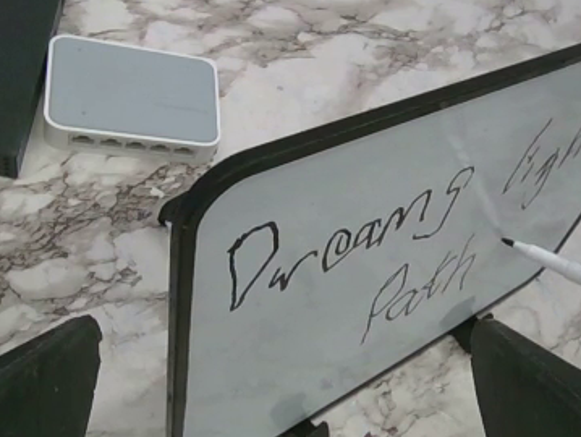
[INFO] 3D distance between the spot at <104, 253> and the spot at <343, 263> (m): 0.182
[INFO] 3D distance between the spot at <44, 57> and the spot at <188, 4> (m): 0.129
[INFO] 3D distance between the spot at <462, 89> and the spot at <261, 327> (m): 0.106
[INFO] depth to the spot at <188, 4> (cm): 47.1
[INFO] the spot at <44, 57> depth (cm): 38.3
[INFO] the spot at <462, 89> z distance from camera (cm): 20.7
